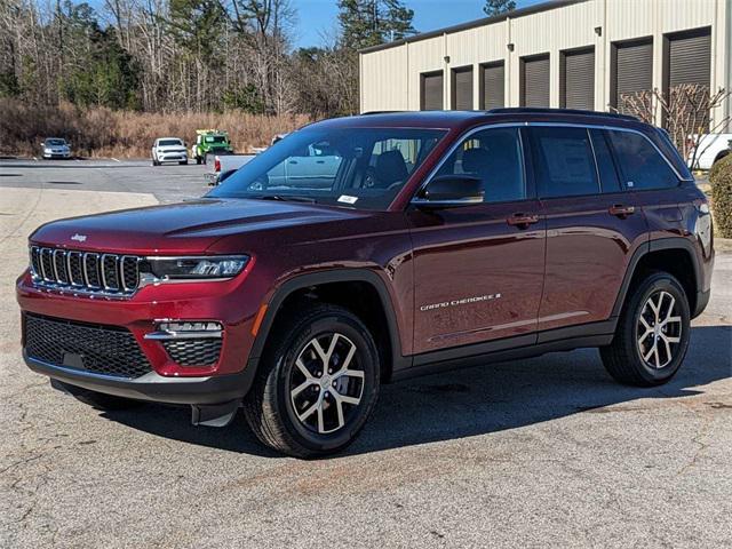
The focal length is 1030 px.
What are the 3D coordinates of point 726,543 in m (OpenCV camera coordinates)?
(1.53, 1.14, 4.39)

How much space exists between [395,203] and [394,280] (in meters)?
0.48

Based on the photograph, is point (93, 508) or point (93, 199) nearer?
point (93, 508)

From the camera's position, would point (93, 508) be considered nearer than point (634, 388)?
Yes

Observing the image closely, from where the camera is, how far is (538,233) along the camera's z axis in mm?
6406

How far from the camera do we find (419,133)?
6312 mm

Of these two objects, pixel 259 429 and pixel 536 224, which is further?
pixel 536 224

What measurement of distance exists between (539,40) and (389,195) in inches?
1696

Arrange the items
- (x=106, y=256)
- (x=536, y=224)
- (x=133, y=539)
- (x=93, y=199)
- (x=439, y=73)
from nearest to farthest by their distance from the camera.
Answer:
1. (x=133, y=539)
2. (x=106, y=256)
3. (x=536, y=224)
4. (x=93, y=199)
5. (x=439, y=73)

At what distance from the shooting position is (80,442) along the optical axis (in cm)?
580

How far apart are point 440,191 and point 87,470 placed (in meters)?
2.41

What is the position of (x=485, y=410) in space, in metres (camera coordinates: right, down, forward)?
(0.76, 0.86, 6.55)

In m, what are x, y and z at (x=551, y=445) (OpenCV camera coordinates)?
(1.04, 0.96, 5.78)

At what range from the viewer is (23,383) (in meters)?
7.21

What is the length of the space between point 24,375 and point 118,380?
8.66 feet

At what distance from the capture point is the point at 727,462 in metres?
5.55

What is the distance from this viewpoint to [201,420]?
16.9 ft

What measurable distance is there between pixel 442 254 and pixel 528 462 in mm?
1253

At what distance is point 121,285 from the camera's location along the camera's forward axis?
5.12 m

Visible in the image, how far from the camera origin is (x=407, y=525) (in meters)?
4.53

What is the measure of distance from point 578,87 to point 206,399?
140 feet

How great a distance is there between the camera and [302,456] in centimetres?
542

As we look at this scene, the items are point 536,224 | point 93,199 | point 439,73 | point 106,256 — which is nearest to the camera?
point 106,256
